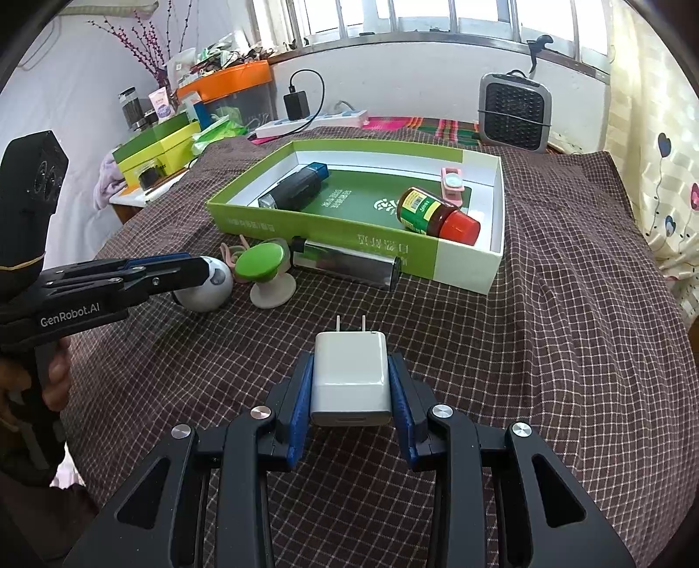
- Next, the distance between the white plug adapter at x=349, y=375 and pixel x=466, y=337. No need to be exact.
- 3 inches
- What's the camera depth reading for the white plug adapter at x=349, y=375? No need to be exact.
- 4 inches
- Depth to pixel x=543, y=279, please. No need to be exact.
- 6 inches
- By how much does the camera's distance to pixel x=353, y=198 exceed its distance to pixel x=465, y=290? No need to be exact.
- 3 inches
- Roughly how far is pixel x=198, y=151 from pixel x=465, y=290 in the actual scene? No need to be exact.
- 26 inches
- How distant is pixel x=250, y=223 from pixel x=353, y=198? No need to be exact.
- 4 inches
